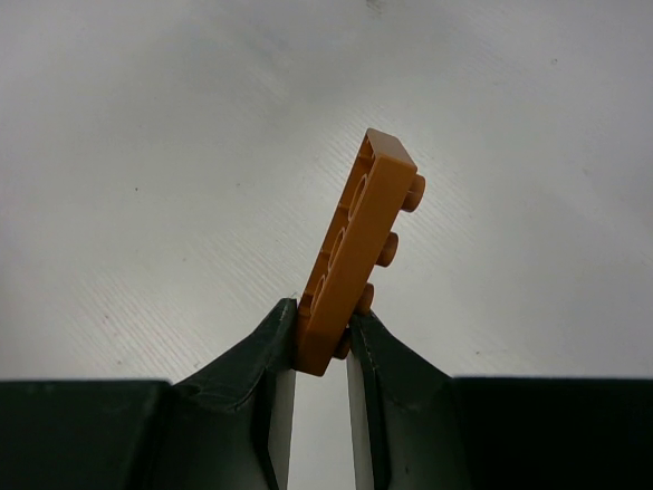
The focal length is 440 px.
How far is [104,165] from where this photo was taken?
0.350 meters

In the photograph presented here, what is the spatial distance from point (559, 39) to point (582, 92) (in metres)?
0.043

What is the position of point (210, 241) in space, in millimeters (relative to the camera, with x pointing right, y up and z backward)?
(-86, 2, -325)

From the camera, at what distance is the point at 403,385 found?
0.245 ft

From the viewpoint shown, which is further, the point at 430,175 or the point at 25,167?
the point at 25,167

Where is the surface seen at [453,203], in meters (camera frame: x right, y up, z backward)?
(0.088, 0.028, -0.304)

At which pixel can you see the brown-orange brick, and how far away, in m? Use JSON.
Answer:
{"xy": [358, 248], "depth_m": 0.107}

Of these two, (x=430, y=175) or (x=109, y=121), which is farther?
(x=109, y=121)

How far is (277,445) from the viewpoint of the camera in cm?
8.2

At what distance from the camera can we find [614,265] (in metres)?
0.282

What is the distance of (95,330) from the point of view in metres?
0.326

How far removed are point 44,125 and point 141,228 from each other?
13.4 cm

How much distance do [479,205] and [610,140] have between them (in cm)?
9.8

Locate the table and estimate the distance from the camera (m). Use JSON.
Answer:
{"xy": [135, 147], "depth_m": 0.348}

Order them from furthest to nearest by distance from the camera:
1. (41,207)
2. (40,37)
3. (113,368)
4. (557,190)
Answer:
(40,37)
(41,207)
(113,368)
(557,190)

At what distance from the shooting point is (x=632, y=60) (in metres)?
0.303

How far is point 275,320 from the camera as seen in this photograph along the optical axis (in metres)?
0.118

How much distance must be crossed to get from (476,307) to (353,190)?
19.8 centimetres

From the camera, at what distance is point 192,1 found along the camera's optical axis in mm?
366
